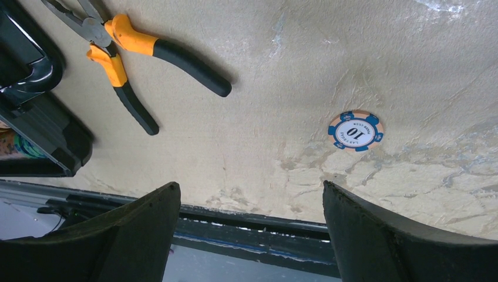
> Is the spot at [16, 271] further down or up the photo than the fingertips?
Down.
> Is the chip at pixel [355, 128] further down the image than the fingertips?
No.
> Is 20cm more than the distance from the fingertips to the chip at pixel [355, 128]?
Yes.
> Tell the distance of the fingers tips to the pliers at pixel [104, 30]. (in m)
0.150m.
